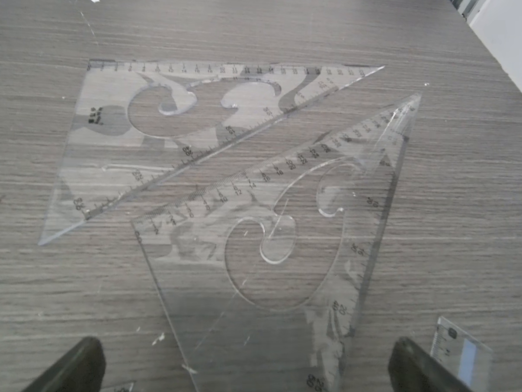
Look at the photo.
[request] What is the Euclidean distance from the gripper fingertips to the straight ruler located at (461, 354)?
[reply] 4.2 in
